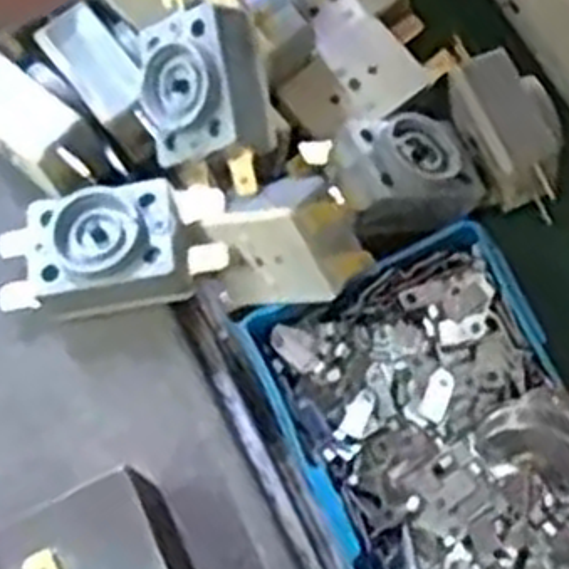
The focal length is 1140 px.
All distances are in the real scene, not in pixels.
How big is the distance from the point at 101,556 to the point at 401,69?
0.526ft

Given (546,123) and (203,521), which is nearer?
(203,521)

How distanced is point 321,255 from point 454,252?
4.1 cm

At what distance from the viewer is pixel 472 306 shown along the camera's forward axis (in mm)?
297

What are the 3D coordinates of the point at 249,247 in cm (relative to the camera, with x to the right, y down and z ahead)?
(-0.9, -0.9, 29.1)

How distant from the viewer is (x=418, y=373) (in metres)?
0.30

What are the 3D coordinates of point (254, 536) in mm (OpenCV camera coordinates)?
(-7, 60, 275)

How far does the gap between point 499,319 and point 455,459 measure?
0.04m

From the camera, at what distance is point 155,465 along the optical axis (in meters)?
0.29

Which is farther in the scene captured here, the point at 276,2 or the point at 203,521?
the point at 276,2

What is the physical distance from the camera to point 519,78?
319 mm

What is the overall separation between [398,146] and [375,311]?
46 mm

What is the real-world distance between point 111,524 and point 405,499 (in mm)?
77

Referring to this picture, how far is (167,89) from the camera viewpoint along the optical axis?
29.3 cm

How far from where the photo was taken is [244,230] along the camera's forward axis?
0.29 m

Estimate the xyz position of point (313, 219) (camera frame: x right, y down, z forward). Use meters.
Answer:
(0.007, -0.016, 0.280)

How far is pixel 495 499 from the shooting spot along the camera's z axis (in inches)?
11.40

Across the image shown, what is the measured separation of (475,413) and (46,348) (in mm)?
112

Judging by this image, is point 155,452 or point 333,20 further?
point 333,20

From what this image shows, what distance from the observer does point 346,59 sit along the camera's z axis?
0.33 m

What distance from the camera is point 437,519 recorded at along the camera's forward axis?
0.29 metres
